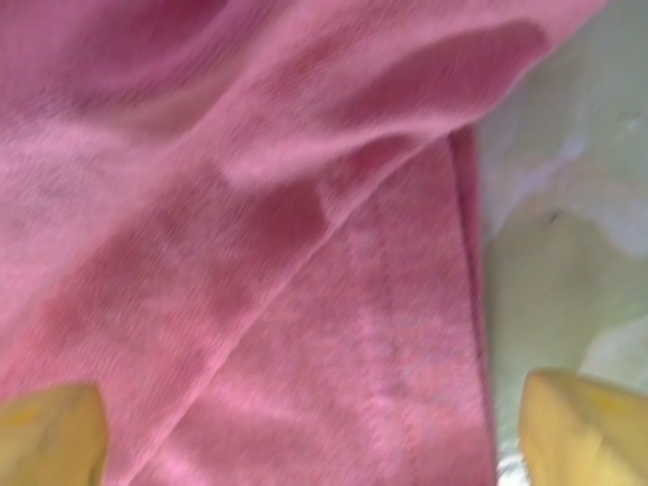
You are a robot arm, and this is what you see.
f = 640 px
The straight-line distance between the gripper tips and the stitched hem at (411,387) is 0.03 meters.
